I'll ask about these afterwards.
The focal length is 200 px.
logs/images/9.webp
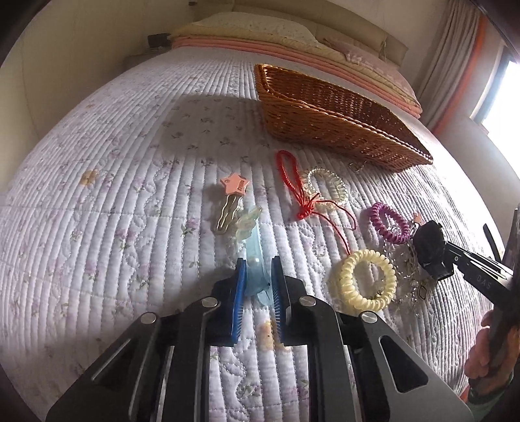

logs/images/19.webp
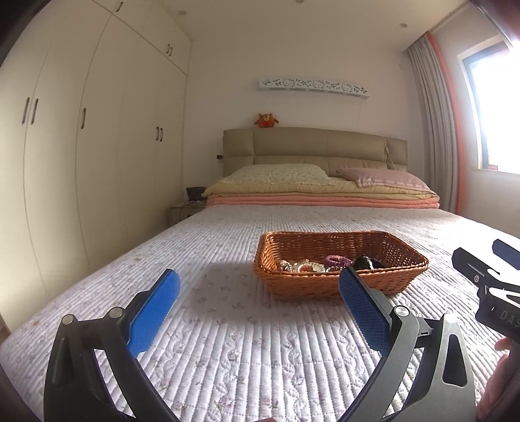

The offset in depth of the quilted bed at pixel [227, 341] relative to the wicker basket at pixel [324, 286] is -5.1 cm.
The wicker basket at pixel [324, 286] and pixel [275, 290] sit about 7.0 cm from each other.
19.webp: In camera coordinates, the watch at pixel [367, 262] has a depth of 27.2 cm.
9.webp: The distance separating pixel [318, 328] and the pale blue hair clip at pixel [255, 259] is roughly 7.0 cm.
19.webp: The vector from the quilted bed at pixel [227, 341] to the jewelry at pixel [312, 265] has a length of 18.5 cm.
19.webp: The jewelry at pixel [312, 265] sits 32.0 cm from the camera.
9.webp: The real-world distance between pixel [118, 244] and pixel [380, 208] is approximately 24.3 cm.
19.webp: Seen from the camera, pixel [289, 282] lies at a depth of 24.4 cm.
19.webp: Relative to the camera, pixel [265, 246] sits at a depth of 34.2 cm.
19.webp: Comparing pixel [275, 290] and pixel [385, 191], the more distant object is pixel [385, 191].
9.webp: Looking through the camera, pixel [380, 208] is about 18.8 cm away.
